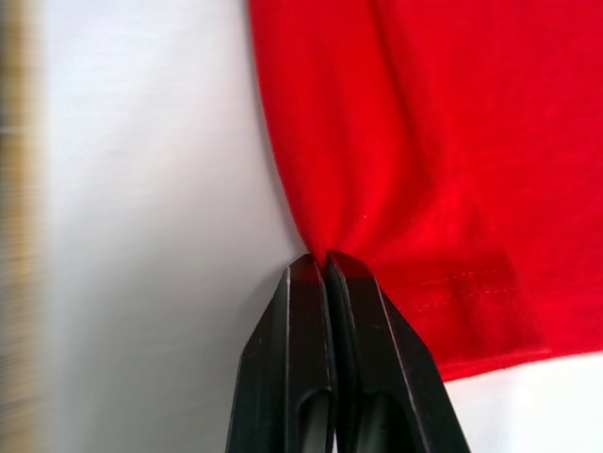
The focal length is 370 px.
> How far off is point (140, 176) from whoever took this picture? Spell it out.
ninety-six millimetres
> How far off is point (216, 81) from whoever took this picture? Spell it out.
one hundred three millimetres
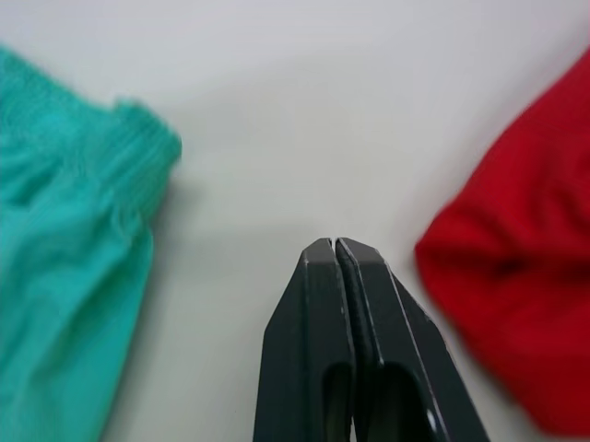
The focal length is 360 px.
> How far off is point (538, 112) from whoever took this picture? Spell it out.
one hundred nine millimetres
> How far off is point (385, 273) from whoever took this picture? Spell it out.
seventy-one millimetres
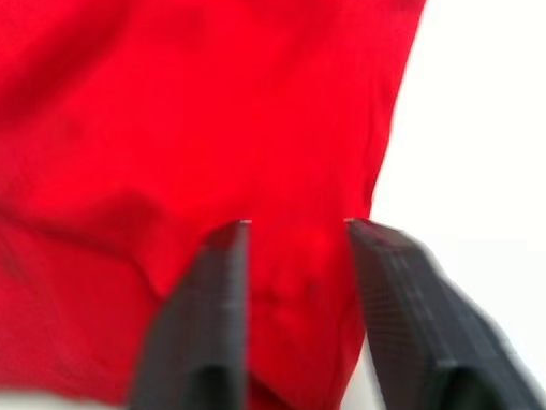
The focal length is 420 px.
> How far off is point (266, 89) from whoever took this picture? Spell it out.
one hundred twenty-two millimetres
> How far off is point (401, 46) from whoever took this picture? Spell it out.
one hundred thirty-two millimetres
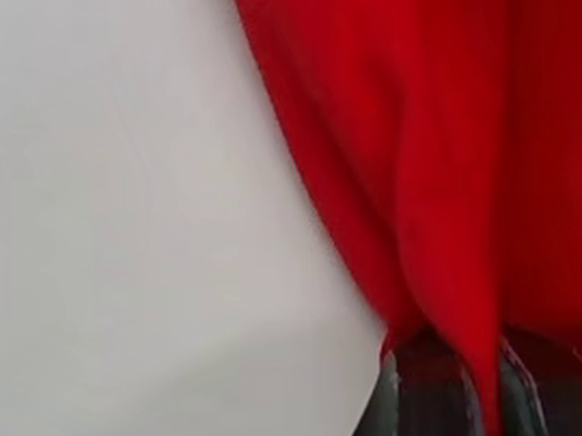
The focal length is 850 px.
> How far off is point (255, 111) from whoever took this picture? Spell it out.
one hundred ten millimetres
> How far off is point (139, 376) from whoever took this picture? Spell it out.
one hundred millimetres
